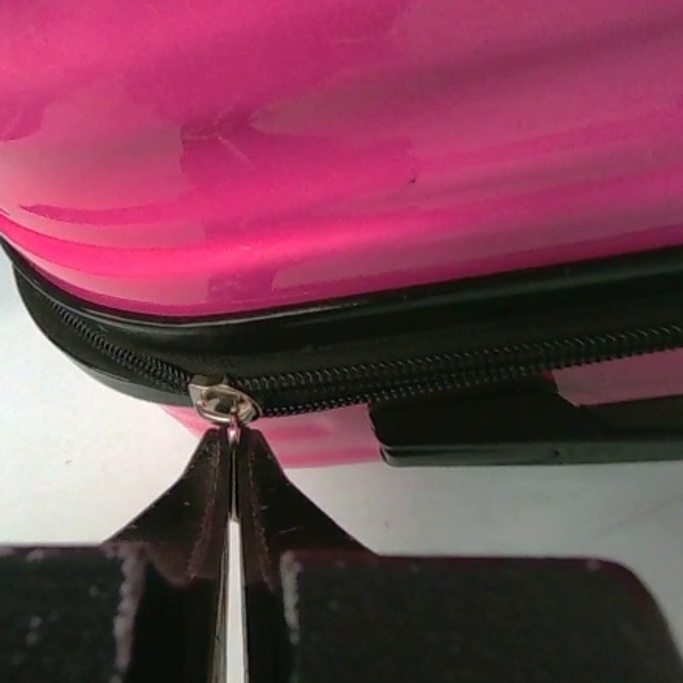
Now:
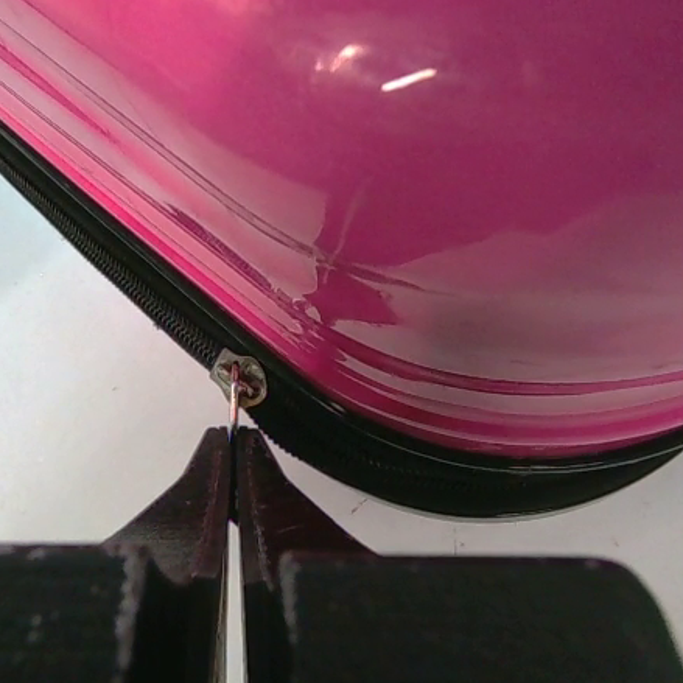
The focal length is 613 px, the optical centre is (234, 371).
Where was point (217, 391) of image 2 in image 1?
hidden
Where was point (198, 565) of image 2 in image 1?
on the gripper
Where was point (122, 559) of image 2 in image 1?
on the gripper
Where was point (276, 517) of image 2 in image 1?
on the gripper
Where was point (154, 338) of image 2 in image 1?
[125, 425]
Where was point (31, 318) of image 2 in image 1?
[24, 351]
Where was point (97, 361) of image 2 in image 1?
[62, 425]
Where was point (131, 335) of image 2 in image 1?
[105, 412]
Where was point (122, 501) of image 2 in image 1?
hidden
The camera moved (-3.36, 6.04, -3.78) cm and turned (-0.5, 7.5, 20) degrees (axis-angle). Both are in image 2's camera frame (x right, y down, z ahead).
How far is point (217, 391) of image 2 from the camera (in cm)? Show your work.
In image 1: hidden, so can't triangulate
Depth: about 28.9 cm
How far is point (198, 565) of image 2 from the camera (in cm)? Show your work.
In image 1: it moves with the camera, so can't triangulate
Depth: about 7.1 cm
